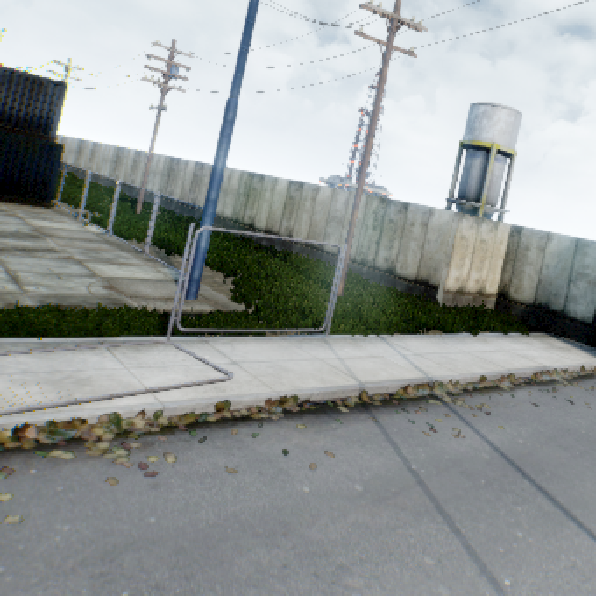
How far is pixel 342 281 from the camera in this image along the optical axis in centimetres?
1783

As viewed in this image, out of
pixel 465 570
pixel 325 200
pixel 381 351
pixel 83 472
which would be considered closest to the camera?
pixel 465 570

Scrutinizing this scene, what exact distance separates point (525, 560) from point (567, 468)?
305cm

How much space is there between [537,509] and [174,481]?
454 cm

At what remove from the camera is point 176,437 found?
7.98m

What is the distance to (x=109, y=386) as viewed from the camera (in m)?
8.72

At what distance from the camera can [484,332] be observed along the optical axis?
18574 millimetres

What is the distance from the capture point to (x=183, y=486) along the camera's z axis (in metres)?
6.88

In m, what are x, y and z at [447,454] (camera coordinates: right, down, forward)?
(2.30, 2.32, 8.69)

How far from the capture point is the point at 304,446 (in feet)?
27.1

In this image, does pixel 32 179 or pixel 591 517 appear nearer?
pixel 591 517

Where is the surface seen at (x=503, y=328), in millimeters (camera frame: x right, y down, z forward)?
(6989, 1043, 18534)

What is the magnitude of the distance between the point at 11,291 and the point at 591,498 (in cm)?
1136

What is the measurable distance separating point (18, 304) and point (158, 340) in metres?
2.93

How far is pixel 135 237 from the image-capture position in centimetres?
2402

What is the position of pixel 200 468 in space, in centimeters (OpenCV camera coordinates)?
(-106, 193, 730)

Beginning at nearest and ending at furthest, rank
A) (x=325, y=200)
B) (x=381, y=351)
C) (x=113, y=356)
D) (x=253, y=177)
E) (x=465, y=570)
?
(x=465, y=570)
(x=113, y=356)
(x=381, y=351)
(x=325, y=200)
(x=253, y=177)

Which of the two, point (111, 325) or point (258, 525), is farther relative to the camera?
point (111, 325)

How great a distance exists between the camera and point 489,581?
19.5 ft

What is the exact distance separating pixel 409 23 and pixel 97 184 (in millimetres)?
40275

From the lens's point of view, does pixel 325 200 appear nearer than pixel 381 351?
No

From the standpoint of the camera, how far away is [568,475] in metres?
8.59

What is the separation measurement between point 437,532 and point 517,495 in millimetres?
1788
